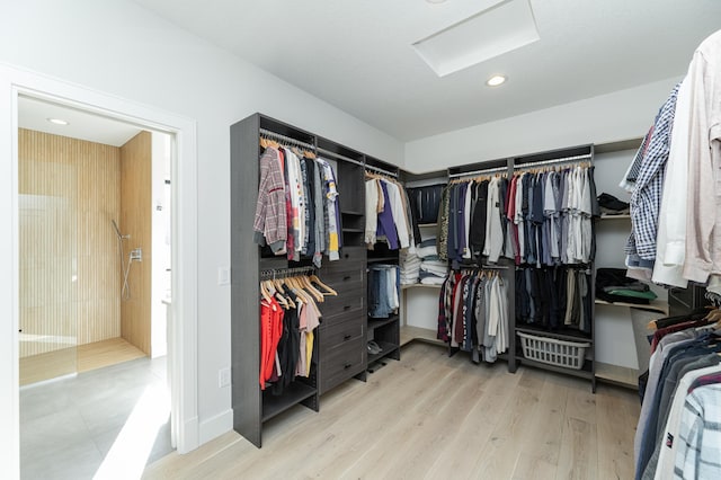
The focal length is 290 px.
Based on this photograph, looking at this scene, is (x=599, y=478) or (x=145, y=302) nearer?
(x=599, y=478)

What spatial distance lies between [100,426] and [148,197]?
7.59 ft

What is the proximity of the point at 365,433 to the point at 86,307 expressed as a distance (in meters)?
3.84

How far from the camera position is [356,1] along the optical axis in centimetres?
163

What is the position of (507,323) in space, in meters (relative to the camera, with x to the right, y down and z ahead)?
(1.45, 0.83, 2.89)

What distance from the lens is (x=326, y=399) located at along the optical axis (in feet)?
7.78

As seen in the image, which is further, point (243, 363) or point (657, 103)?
point (657, 103)

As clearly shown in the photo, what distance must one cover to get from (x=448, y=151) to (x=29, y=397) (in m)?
4.70

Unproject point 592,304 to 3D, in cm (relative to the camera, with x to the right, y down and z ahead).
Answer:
(199, 56, 252)

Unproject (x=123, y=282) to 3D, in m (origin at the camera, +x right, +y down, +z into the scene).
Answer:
(-3.14, 0.56, 3.88)

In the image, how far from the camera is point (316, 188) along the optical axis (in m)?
2.08

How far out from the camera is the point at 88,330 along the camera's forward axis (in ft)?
12.0

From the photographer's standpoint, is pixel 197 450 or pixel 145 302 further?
pixel 145 302

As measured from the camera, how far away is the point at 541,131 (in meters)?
3.05

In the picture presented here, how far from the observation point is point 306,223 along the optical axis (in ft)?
6.49

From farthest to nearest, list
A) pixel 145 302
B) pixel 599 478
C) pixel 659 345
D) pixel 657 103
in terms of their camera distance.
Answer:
pixel 145 302 > pixel 657 103 > pixel 599 478 > pixel 659 345

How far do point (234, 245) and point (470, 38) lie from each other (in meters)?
2.22

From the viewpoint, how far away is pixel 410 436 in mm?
1921

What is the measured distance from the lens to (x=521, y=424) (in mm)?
2043

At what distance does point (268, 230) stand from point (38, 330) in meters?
2.89

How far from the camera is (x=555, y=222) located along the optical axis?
2.61 meters

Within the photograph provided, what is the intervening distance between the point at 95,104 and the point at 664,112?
248cm

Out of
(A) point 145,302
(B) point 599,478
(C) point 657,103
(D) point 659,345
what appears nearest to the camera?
(D) point 659,345
